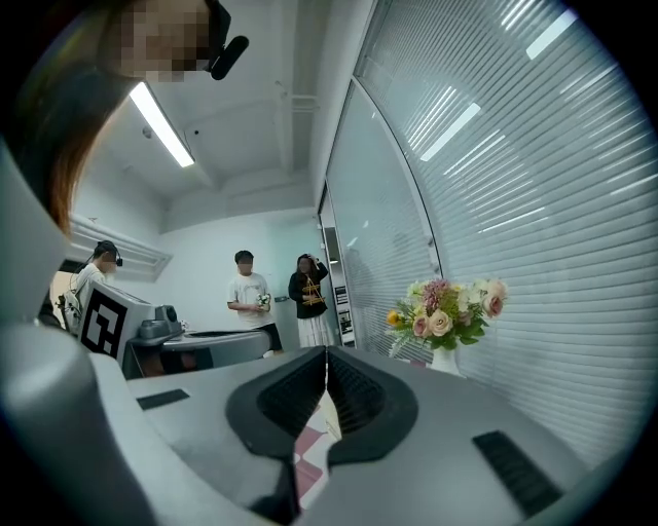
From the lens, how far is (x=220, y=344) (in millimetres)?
106

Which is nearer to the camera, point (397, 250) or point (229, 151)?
point (397, 250)

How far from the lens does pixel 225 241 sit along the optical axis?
2243 mm

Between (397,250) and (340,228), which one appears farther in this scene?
(340,228)

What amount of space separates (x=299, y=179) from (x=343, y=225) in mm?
1895

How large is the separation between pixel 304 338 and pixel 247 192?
2638 mm

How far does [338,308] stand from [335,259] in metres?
0.787

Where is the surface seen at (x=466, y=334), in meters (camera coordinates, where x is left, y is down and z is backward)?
(-0.260, 0.124, -0.225)

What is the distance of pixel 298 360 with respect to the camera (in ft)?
0.266

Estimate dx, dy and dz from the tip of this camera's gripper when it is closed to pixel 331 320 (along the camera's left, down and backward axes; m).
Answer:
(-0.049, 0.738, -2.233)

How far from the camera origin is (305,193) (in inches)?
101.24

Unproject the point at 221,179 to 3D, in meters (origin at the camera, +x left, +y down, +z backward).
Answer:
(2.035, -1.708, -2.367)

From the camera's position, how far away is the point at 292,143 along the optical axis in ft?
6.511

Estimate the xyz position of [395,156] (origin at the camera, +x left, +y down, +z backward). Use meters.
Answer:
(-0.287, -0.486, -0.556)

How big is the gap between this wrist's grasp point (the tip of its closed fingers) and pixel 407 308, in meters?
0.316

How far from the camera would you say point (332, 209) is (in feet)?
5.314

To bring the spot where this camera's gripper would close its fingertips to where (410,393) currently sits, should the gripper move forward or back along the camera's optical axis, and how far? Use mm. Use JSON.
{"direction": "back", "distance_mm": 61}

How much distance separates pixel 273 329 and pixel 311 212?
6.223 ft

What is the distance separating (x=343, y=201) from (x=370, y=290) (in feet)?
2.560

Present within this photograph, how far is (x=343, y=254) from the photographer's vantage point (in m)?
1.496

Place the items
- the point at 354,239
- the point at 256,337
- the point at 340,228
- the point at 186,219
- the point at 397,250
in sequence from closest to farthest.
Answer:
the point at 256,337 < the point at 397,250 < the point at 354,239 < the point at 340,228 < the point at 186,219

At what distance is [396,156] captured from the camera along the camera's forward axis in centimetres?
55.0

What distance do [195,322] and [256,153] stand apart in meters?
2.942

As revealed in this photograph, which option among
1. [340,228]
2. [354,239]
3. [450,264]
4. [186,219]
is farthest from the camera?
[186,219]

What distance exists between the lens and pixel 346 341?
2366 millimetres

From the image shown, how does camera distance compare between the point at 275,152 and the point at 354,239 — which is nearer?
the point at 354,239

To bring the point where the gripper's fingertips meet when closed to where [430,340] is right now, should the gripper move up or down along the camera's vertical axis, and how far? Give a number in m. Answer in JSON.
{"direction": "down", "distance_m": 0.103}
